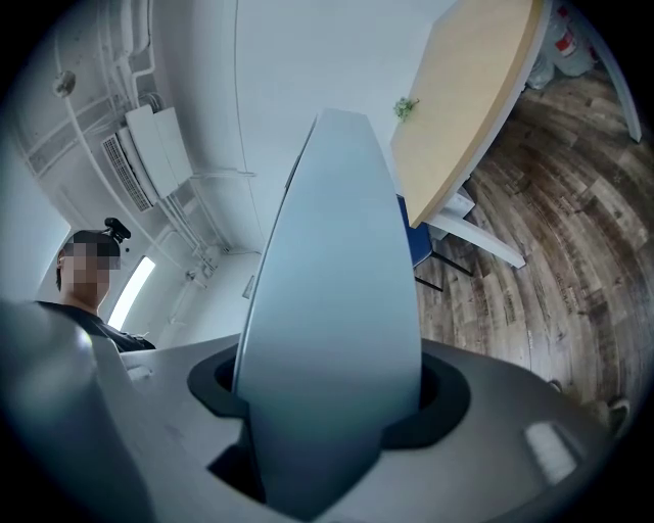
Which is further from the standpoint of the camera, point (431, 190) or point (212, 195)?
point (212, 195)

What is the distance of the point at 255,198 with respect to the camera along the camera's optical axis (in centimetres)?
192.2

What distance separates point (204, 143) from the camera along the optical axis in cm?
131.8

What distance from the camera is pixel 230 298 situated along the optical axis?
262.8 centimetres

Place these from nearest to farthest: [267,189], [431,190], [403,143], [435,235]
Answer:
[431,190]
[403,143]
[435,235]
[267,189]

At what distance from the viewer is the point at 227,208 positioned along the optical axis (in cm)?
219.6

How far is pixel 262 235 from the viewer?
8.551 feet

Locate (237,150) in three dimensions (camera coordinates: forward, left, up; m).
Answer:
(1.370, 0.981, 1.214)

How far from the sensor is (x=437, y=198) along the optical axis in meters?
0.380

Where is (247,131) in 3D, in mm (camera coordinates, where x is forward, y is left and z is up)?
(1173, 773, 1276)

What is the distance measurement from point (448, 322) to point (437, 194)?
107.3cm

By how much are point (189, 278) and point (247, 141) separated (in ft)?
6.997

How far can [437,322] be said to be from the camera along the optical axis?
1062 millimetres

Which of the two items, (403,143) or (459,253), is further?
(459,253)

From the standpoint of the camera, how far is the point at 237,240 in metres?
2.956

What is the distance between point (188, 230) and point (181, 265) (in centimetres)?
59.7

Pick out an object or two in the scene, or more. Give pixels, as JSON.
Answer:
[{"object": "table", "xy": [470, 112]}, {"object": "binder", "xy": [337, 286]}]

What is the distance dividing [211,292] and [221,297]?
0.257 m
